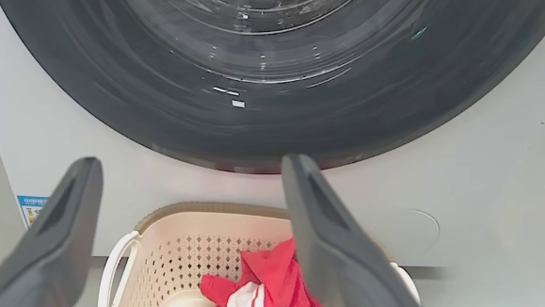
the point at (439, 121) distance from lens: 42.5 centimeters
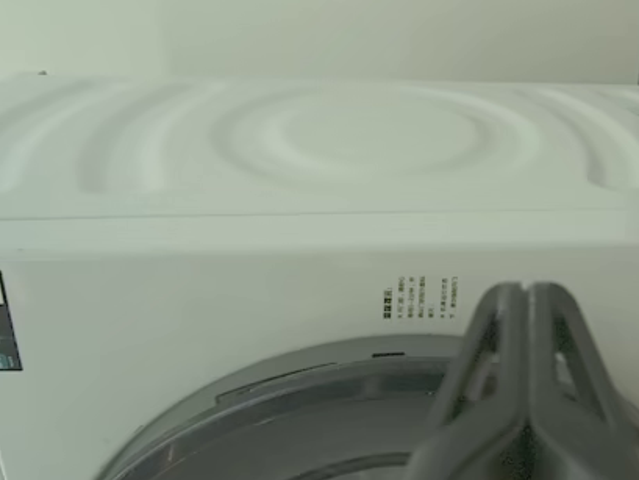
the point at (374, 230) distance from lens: 41.4 centimeters
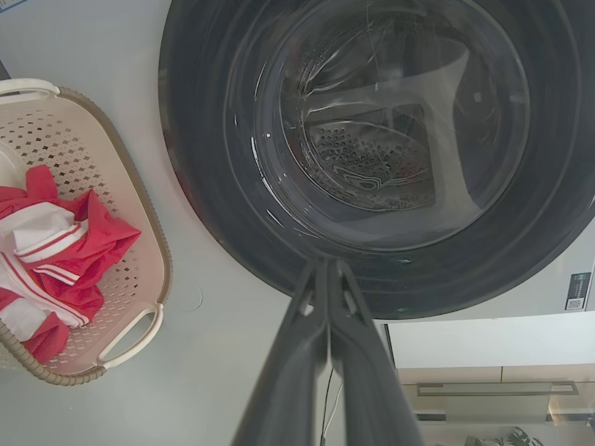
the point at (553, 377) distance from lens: 265.9 centimeters
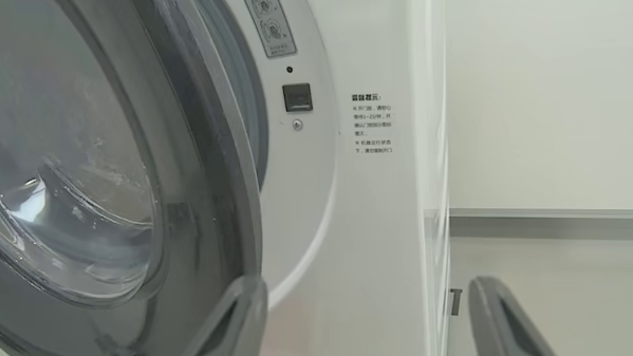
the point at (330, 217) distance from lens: 39.8 centimeters
